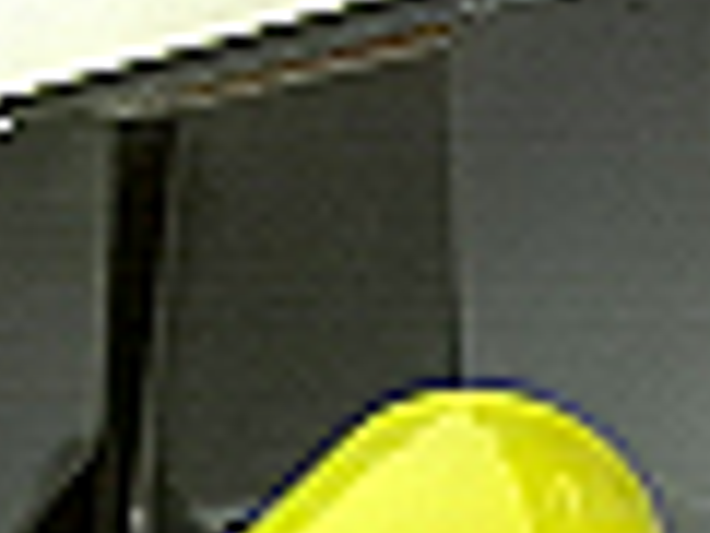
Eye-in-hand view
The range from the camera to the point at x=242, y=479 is 53.6 cm.
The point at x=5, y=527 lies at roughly 56.1 cm from the camera.
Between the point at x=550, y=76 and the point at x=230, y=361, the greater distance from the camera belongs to the point at x=230, y=361.
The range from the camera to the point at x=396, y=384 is 50.9 cm.
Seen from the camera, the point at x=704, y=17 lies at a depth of 45.0 cm.
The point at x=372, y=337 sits 52.5 cm from the camera.
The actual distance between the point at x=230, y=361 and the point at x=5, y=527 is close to 13.7 cm.
